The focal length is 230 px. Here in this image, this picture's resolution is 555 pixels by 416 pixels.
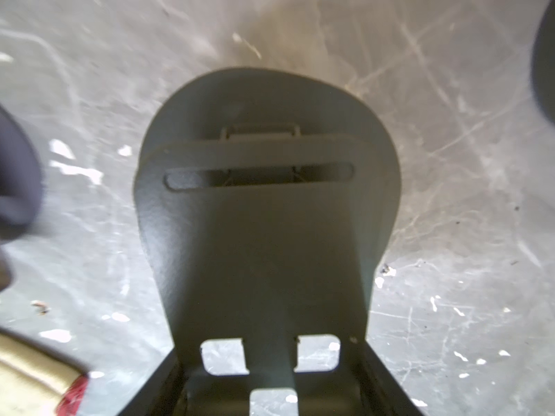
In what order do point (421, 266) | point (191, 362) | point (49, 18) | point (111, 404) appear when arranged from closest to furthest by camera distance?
1. point (191, 362)
2. point (49, 18)
3. point (421, 266)
4. point (111, 404)

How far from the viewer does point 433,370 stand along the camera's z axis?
14.8 centimetres

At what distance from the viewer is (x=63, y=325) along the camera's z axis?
0.14 m

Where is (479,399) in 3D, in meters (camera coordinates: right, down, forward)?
(0.130, 0.116, 0.156)

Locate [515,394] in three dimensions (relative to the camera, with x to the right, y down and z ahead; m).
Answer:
(0.150, 0.111, 0.154)

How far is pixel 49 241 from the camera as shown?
0.398ft

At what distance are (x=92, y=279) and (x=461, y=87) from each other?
0.650 feet

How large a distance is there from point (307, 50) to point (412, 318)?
0.450 ft

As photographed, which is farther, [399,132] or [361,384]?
[399,132]

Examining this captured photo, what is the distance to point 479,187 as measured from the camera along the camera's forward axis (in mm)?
107

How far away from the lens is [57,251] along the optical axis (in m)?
0.12

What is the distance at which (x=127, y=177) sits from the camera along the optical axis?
0.11 m

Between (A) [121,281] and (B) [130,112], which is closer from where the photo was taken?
(B) [130,112]

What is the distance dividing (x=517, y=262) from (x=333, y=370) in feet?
0.38

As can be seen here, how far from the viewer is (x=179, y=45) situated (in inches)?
3.54

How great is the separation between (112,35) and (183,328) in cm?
10.5

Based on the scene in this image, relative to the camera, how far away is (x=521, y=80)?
9.3cm
